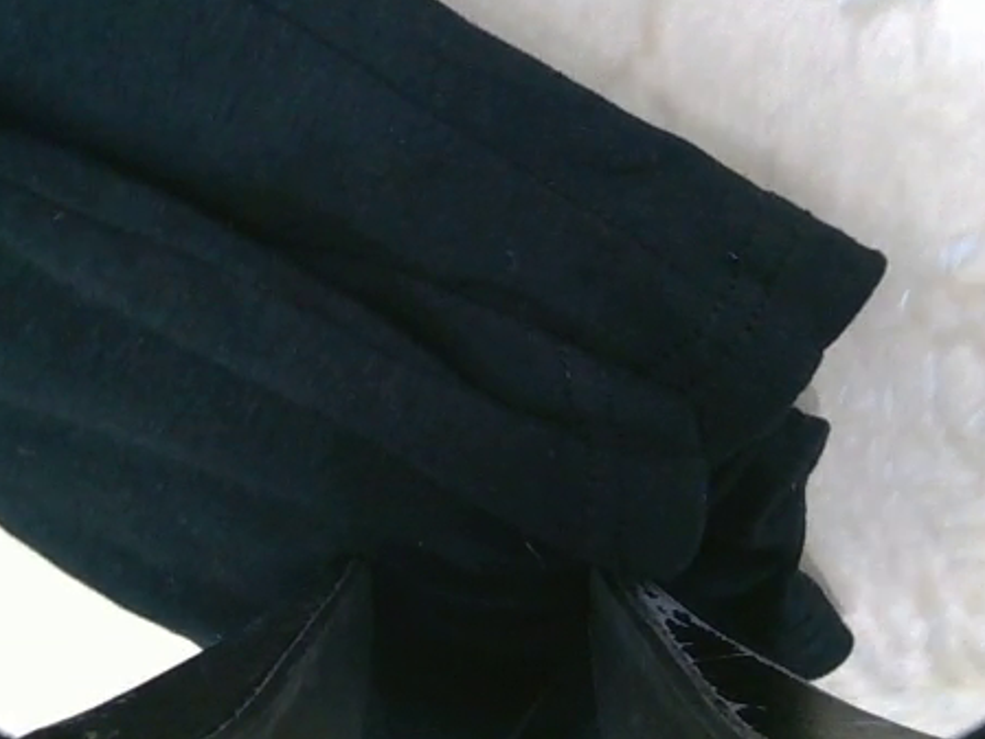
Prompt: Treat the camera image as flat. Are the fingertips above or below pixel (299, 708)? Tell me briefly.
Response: The fingertips appear above pixel (299, 708) in the camera image.

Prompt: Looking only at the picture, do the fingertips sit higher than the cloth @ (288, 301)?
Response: No.

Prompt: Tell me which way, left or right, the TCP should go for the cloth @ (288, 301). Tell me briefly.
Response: Relative to the gripper, the cloth @ (288, 301) is on the left.

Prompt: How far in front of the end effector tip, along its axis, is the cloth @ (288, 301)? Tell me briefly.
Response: For the fingertips to be even with the cloth @ (288, 301), the arm must advance 1.5 centimeters.

